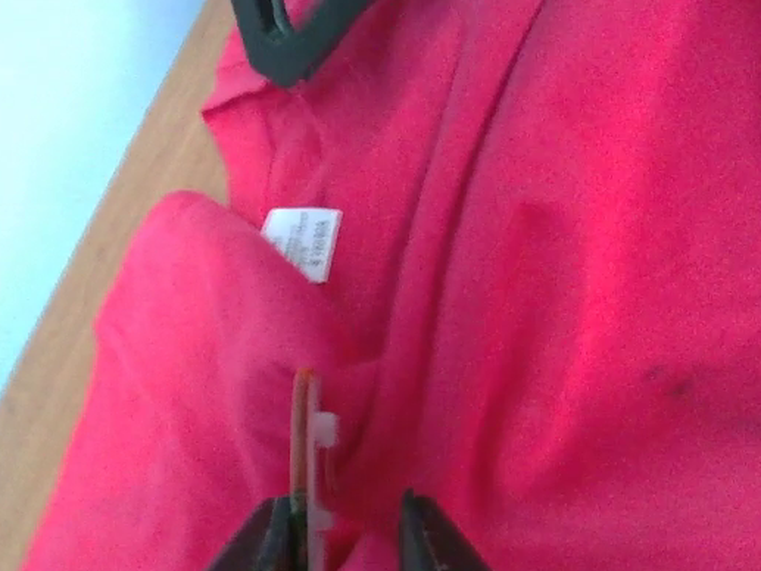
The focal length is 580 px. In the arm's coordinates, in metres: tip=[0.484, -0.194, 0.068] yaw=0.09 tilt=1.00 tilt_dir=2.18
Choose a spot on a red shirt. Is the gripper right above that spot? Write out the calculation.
Red shirt: pixel (579, 334)
Going straight down, the gripper lands at: (346, 533)
Gap right in the image ≈ 0.029 m
Gap up in the image ≈ 0.044 m
Image right, in the arm's axes = (cos(yaw), sin(yaw)) = (cos(0.09), sin(0.09)) = (0.996, 0.090)
Image up, in the arm's axes = (-sin(yaw), cos(yaw)) = (-0.090, 0.996)
Move = gap right × image right + gap up × image up = 0.029 × (0.996, 0.090) + 0.044 × (-0.090, 0.996) = (0.025, 0.046) m
Goal = tip + move = (0.484, -0.194) + (0.025, 0.046) = (0.509, -0.148) m
Length of the move = √(0.025² + 0.046²) = 0.052 m
Lined up (within 0.02 m)? 0.052 ≥ 0.02, so no
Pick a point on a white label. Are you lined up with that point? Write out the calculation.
White label: pixel (302, 243)
Going straight down, the gripper lands at: (346, 533)
Gap right in the image ≈ -0.048 m
Gap up in the image ≈ 0.091 m
Image right, in the arm's axes = (cos(yaw), sin(yaw)) = (cos(0.09), sin(0.09)) = (0.996, 0.090)
Image up, in the arm's axes = (-sin(yaw), cos(yaw)) = (-0.090, 0.996)
Move = gap right × image right + gap up × image up = -0.048 × (0.996, 0.090) + 0.091 × (-0.090, 0.996) = (-0.056, 0.086) m
Goal = tip + move = (0.484, -0.194) + (-0.056, 0.086) = (0.428, -0.108) m
Length of the move = √((-0.056)² + 0.086²) = 0.103 m
Lined up (within 0.02 m)? 0.103 ≥ 0.02, so no
